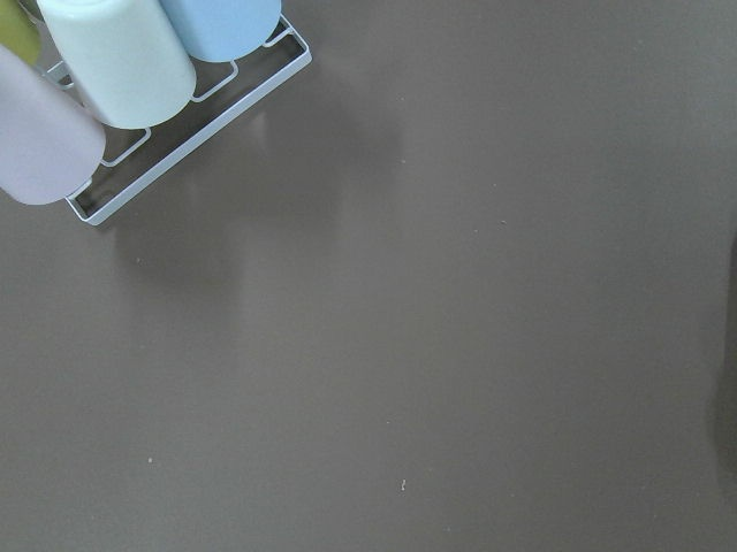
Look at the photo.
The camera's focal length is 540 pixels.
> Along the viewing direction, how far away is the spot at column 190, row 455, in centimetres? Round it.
It's about 40cm away.
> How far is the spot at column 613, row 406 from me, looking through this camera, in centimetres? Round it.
It's 38cm away.
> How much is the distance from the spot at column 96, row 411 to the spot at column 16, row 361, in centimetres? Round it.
The distance is about 8cm.
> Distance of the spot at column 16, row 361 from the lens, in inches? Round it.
I'd estimate 16in.
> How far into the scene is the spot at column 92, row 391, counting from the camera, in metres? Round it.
0.41m or so.
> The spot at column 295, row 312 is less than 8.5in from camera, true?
No
